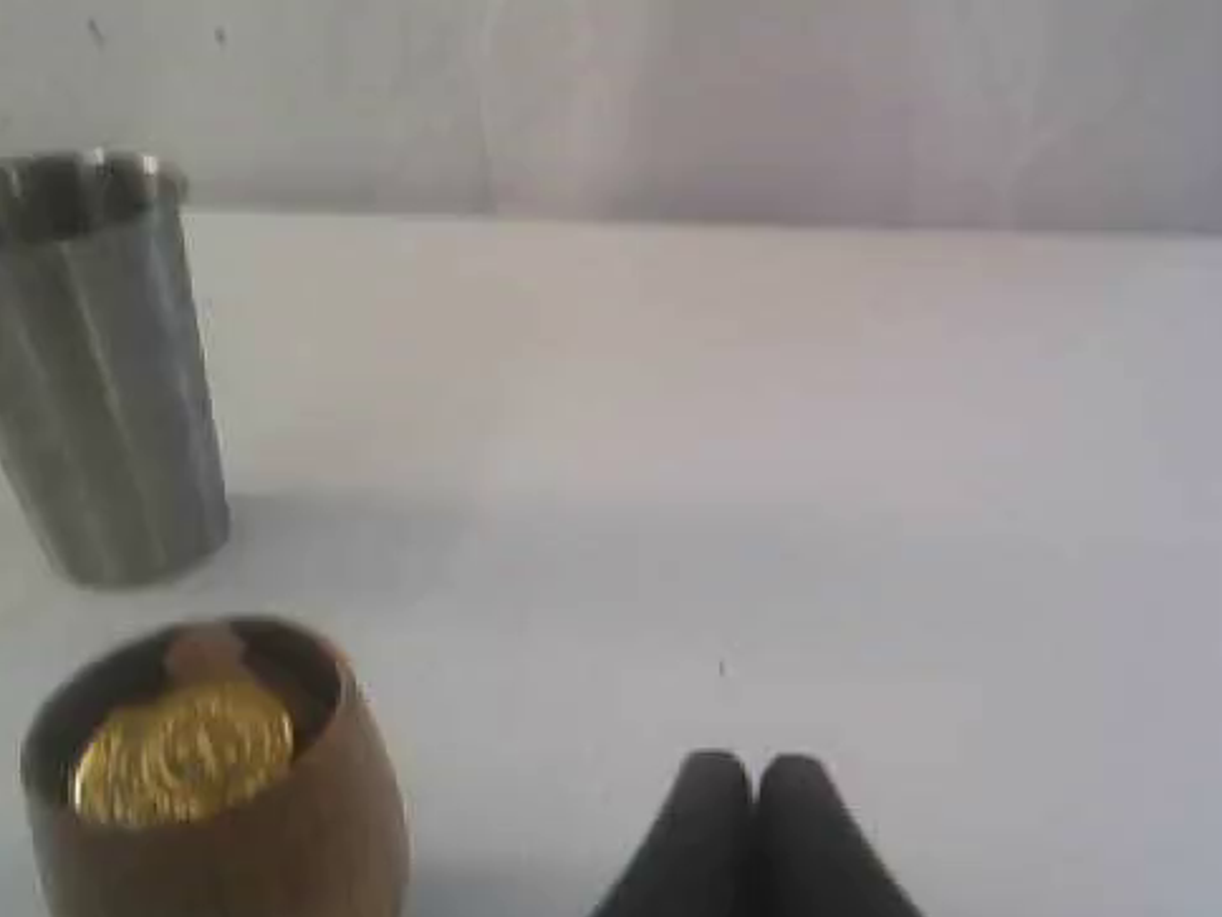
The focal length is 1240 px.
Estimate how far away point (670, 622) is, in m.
0.39
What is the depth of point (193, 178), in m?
0.76
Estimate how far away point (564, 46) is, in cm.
69.7
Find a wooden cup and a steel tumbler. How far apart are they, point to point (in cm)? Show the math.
Wooden cup: at (215, 834), depth ≈ 24.1 cm
Steel tumbler: at (79, 365), depth ≈ 39.0 cm
Gap in the image plane ≈ 15.2 cm
Depth gap = 39.0 - 24.1 = 14.9 cm
Distance = sqrt(gap in the image plane^2 + depth gap^2) = sqrt(15.2^2 + 14.9^2) = 21.3 cm
